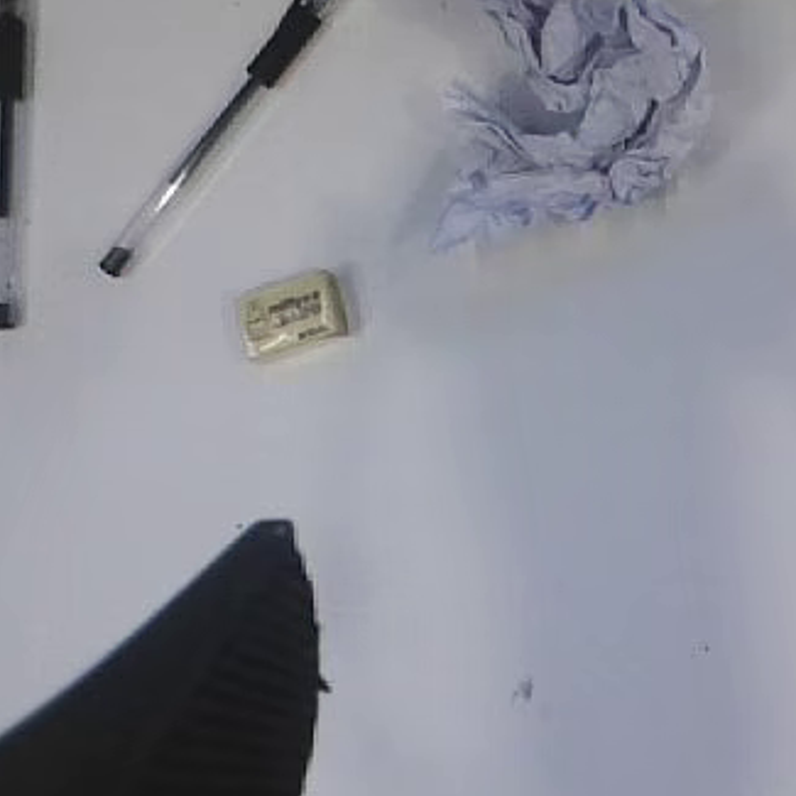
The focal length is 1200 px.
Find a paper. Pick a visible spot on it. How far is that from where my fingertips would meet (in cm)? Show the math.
Where the fingertips would meet: pixel (566, 551), depth ~ 12.1 cm
Paper: pixel (574, 101), depth ~ 37.0 cm
Ahead = object depth - fingertip depth = 37.0 - 12.1 = 24.9 cm
Right of the fingertips ~ 0.0 cm
Down from the fingertips ~ -8.6 cm
Total distance = sqrt(ahead**2 + right**2 + down**2) = sqrt(24.9**2 + 0.0**2 + (-8.6)**2) = 26.3 cm
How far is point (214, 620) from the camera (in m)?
0.095
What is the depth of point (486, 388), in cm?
38.2
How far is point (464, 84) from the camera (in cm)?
39.9
